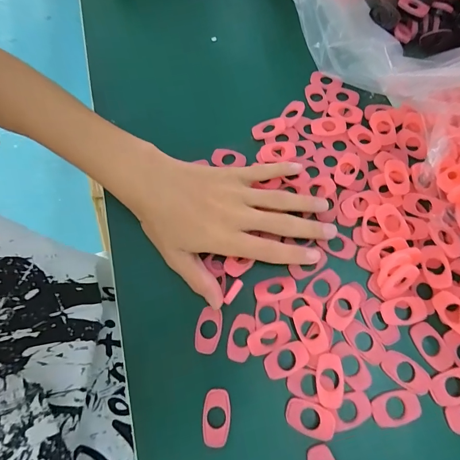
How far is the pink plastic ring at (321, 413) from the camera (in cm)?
21.6
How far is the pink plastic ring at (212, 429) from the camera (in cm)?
22.1
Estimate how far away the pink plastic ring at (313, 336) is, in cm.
23.6
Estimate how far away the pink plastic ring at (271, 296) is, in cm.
25.0
